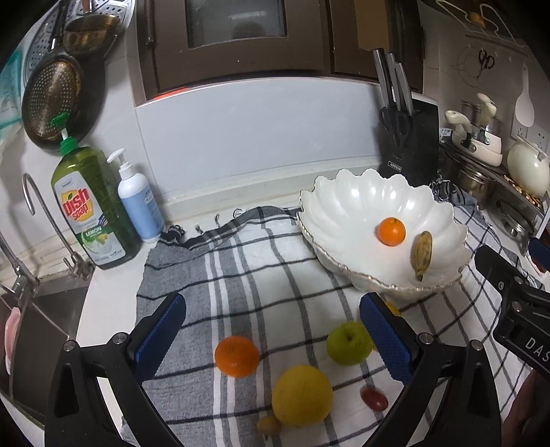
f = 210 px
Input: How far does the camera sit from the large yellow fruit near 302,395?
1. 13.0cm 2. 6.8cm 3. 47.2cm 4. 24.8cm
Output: 1. 13.0cm
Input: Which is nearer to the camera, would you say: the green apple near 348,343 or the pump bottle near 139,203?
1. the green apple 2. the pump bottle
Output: 1. the green apple
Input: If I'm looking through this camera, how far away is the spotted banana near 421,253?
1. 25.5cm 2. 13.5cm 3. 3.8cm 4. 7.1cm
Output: 1. 25.5cm
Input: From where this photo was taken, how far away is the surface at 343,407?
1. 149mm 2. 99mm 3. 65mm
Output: 1. 149mm
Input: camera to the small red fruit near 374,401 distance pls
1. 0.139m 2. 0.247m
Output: 1. 0.139m
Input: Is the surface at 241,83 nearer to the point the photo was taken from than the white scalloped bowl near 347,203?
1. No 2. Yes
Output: 2. Yes
